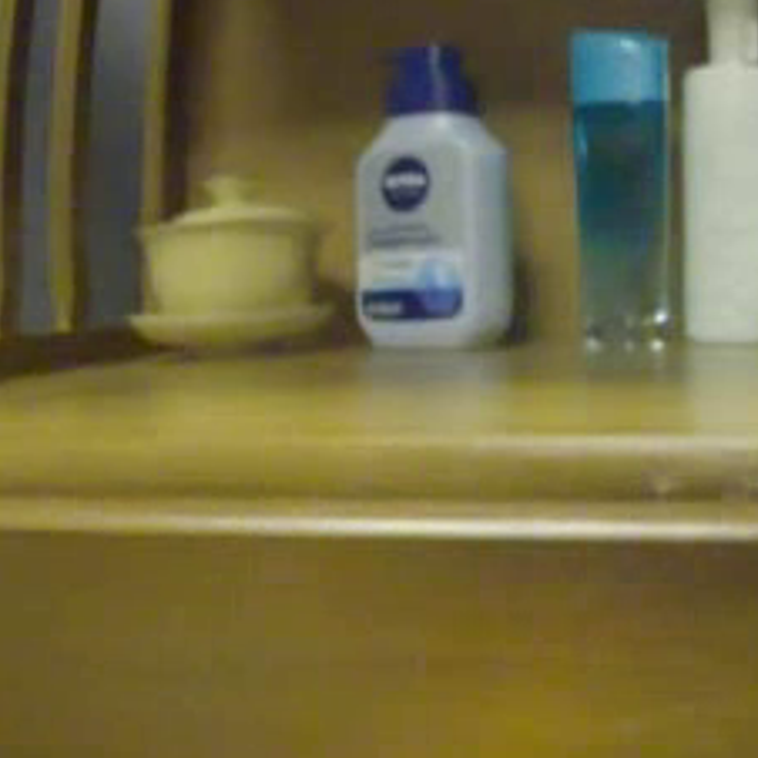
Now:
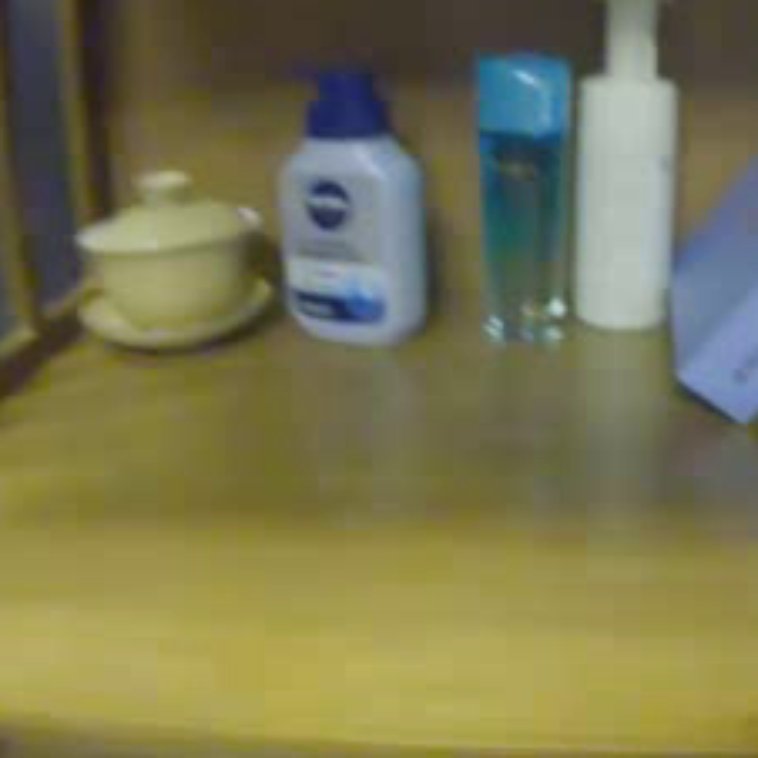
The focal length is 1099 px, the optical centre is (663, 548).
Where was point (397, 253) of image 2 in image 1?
[479, 237]
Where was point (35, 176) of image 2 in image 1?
[102, 183]
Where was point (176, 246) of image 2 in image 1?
[233, 221]
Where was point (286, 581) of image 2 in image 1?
[266, 407]
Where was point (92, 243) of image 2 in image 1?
[150, 236]
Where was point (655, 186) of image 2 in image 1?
out of view
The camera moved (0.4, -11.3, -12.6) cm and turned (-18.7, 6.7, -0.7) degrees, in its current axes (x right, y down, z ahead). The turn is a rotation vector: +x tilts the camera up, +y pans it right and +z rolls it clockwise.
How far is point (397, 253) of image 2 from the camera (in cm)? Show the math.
In image 1: (479, 237)
Lens distortion: too large to triangulate
Depth by eye ~ 45.9 cm
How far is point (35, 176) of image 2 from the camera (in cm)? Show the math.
In image 1: (102, 183)
Lens distortion: too large to triangulate
Depth by eye ~ 44.3 cm
